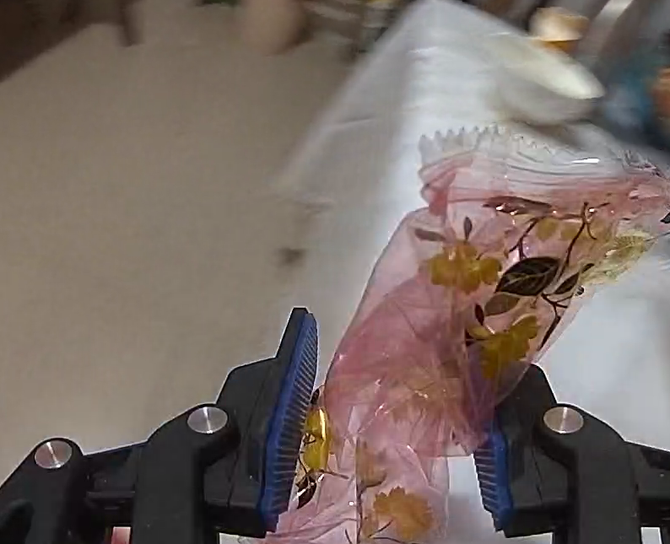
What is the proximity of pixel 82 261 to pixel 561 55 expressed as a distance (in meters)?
0.98

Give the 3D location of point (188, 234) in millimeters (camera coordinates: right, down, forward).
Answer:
(-339, -79, 1169)

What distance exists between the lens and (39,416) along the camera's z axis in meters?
0.80

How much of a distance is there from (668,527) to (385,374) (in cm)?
5.7

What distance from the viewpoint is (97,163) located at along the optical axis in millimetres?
1206

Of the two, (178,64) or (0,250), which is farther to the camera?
(178,64)

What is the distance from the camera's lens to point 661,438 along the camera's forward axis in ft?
0.84

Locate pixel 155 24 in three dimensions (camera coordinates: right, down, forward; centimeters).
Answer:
(-69.4, -89.2, 169.9)

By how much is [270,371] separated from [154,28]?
193.9 cm

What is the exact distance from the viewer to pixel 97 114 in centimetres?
131.1

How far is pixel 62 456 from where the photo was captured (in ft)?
0.24

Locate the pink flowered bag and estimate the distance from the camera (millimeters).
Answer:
(448, 352), 84 millimeters

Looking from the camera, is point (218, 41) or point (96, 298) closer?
point (96, 298)

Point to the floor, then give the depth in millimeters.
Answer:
(9, 259), 954 millimeters

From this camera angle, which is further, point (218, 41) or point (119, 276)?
point (218, 41)

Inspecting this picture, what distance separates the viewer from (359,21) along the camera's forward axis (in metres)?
1.90

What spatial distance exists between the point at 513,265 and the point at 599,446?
3.2 cm

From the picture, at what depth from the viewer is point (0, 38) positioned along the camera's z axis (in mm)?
1347

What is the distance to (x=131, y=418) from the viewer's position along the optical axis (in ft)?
2.83
